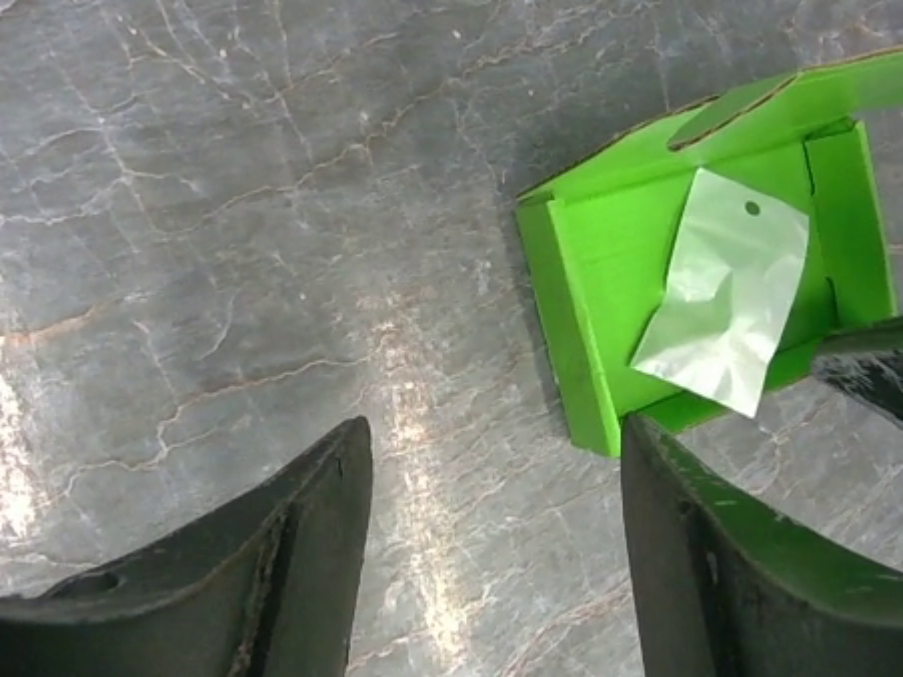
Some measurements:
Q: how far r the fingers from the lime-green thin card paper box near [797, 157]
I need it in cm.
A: 20.2 cm
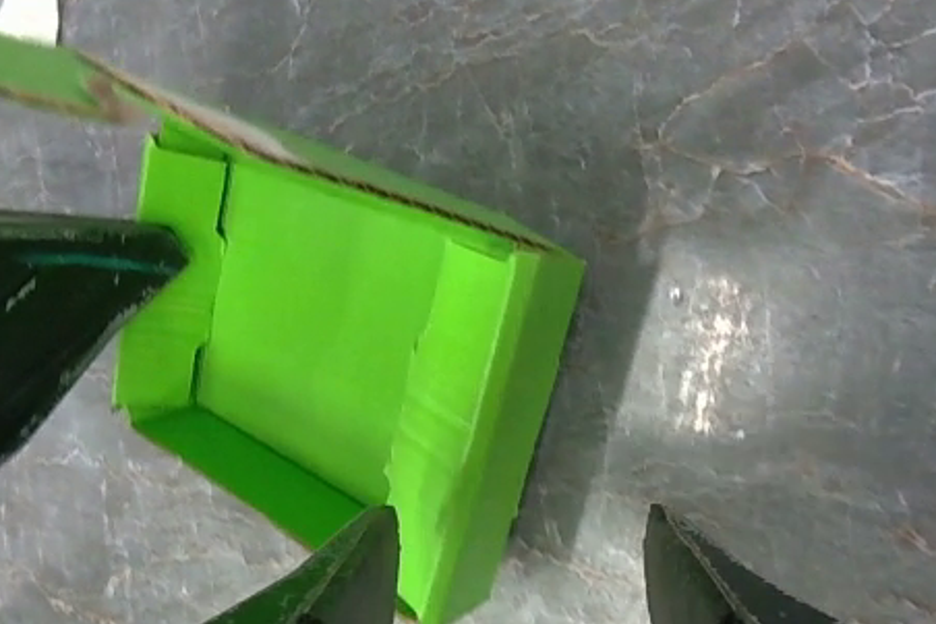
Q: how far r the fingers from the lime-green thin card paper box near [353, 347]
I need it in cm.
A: 8.3 cm
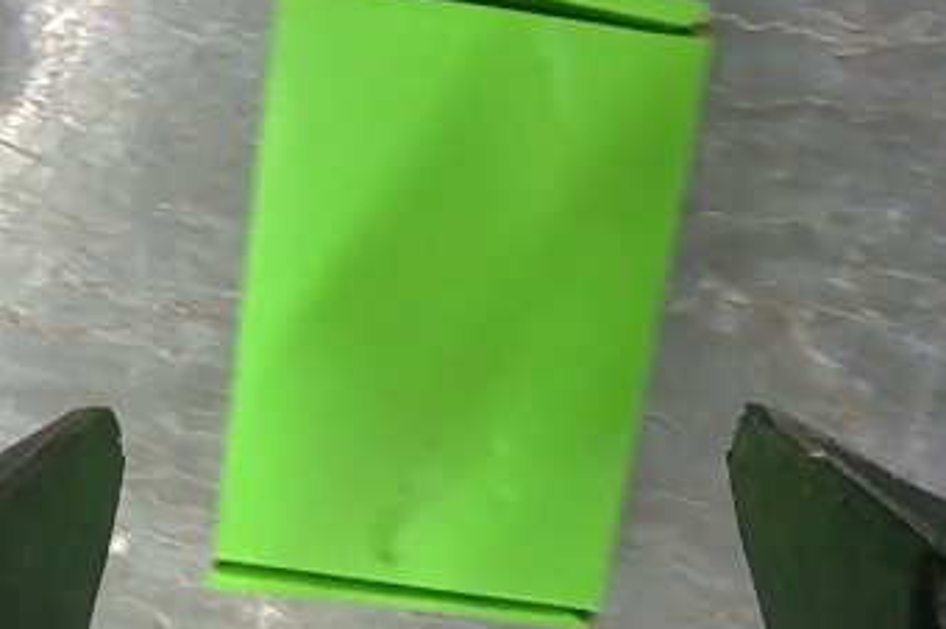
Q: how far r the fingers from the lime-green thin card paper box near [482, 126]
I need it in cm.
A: 7.5 cm
